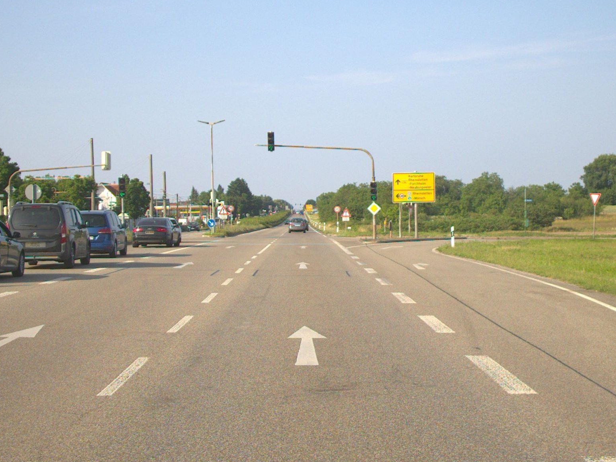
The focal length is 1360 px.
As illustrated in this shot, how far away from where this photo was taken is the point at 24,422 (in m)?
9.77

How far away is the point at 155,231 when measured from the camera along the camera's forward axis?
63.3 m

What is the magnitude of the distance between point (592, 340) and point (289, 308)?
6355mm

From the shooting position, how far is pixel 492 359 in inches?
551

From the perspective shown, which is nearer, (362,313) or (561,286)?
(362,313)

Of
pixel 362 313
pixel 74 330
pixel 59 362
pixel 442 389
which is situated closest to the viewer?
pixel 442 389

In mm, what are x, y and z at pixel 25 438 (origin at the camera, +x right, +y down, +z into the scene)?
(-1870, 1367, 9036)

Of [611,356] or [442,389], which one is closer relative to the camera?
[442,389]

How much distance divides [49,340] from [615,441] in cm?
850

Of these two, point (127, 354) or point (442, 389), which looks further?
point (127, 354)

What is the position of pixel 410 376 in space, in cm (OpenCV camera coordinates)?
(94, 133, 1259)

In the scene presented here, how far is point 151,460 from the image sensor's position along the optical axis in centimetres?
833

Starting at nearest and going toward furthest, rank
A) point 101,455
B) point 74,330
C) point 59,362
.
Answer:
point 101,455 → point 59,362 → point 74,330

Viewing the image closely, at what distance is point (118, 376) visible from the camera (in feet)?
41.1

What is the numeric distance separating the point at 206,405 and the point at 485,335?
683 cm

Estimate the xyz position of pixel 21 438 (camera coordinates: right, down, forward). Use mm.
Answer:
(-1911, 1374, 9106)

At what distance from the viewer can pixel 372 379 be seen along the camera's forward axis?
1234cm

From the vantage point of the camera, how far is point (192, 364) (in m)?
13.4

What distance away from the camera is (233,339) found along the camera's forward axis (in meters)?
16.1

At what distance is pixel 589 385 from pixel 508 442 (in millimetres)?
3221

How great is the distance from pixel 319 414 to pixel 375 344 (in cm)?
552

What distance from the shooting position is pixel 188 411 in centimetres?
1038

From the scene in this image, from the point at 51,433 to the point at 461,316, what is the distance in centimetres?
1143
